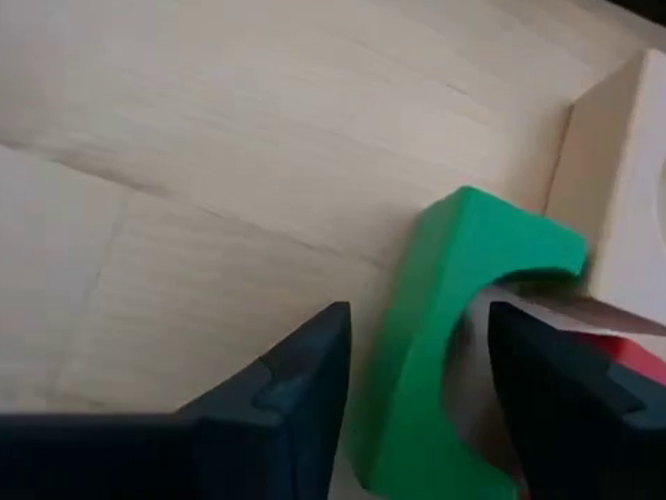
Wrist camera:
1. After rotating the frame by 180°, which direction from the plain wooden arch block at (x=636, y=181), left or right, would you look to find the green arch block at (x=436, y=346)?
right
2. If a person described the plain wooden arch block at (x=636, y=181) as being to the left of the green arch block at (x=436, y=346) here, did they make an error?
yes
